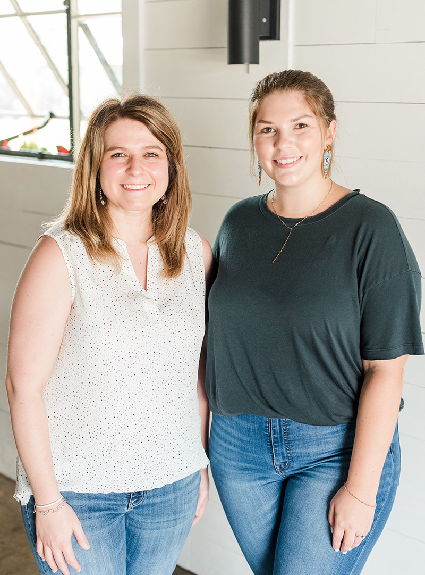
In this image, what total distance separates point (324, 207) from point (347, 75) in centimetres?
55

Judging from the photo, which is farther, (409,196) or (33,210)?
(33,210)

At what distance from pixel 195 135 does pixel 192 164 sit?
4.2 inches

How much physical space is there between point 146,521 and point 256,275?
657mm

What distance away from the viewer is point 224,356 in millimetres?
1563

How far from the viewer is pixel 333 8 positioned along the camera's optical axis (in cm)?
178

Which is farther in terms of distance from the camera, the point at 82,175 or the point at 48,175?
the point at 48,175

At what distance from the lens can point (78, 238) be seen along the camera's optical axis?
1.41 metres

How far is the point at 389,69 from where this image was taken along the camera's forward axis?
1711 millimetres

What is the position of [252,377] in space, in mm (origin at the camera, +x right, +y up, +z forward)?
(100, -226, 1519)

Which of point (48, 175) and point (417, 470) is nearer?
point (417, 470)

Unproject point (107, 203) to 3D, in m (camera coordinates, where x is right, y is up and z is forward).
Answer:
(-0.26, 0.21, 1.51)

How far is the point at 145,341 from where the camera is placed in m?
1.41

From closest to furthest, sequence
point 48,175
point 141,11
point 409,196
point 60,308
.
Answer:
point 60,308 < point 409,196 < point 141,11 < point 48,175

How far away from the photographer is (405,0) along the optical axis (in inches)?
65.1

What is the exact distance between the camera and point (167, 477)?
1480mm

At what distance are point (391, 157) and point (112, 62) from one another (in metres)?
1.38

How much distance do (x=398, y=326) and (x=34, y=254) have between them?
0.82 metres

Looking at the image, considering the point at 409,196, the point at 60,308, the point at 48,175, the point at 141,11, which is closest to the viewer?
the point at 60,308

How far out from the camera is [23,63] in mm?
3004

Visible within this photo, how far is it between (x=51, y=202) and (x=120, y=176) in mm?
1448

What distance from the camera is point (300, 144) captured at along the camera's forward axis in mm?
1459

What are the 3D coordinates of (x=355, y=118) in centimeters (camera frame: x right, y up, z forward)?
(43, 50, 180)
